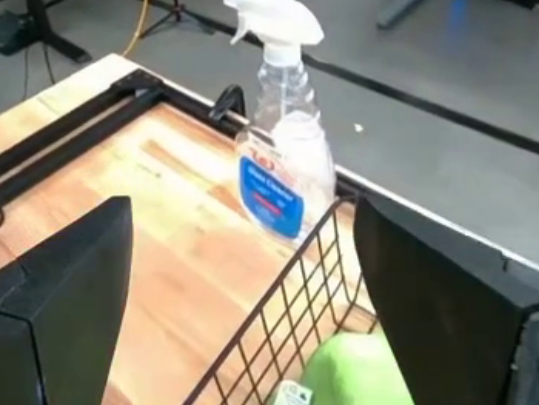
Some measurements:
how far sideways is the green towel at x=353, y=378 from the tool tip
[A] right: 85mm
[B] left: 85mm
[A]

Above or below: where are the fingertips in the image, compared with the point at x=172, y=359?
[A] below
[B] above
[B]

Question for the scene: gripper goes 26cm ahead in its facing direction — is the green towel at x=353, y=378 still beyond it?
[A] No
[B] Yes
[A]

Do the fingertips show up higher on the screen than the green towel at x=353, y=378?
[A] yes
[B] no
[A]

